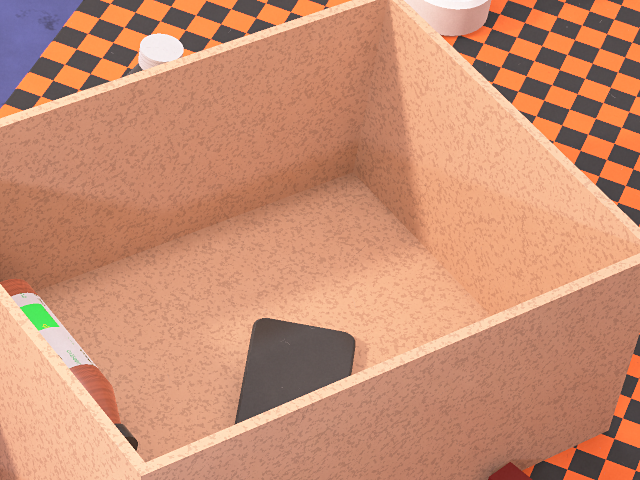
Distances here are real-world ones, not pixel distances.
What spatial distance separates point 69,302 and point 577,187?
1.184ft

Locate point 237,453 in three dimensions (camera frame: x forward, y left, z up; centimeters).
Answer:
(154.8, 4.8, -12.5)

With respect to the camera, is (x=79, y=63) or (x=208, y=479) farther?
(x=79, y=63)

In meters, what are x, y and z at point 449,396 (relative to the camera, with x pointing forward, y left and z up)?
(1.655, -0.081, -0.098)

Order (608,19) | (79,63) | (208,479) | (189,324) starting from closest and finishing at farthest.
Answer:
(208,479), (189,324), (79,63), (608,19)

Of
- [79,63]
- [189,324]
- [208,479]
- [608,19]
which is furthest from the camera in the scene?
[608,19]

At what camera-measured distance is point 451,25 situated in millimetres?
2097

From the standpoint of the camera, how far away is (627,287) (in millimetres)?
1702

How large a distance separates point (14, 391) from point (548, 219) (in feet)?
1.294

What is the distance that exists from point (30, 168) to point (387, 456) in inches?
12.12

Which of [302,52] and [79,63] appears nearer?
[302,52]

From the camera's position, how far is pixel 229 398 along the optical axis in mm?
1785

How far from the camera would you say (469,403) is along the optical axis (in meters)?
1.676

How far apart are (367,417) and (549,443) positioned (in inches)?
8.27

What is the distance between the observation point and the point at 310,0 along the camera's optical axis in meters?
2.118

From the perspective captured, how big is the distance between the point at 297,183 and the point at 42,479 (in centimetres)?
39.8

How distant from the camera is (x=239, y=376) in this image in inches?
70.91

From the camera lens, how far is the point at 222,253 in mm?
1886

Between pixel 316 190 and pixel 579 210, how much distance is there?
264 mm

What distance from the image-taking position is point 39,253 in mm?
1807

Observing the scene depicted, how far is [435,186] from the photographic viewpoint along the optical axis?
1884 millimetres

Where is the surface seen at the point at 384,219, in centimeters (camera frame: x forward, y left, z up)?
(193.6, -4.7, 1.5)
